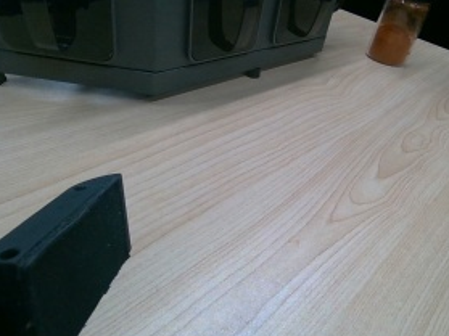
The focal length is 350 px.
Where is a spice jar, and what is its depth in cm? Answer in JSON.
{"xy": [399, 20], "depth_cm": 46.5}
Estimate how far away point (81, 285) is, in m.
0.073
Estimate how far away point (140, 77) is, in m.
0.297
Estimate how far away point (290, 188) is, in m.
0.251
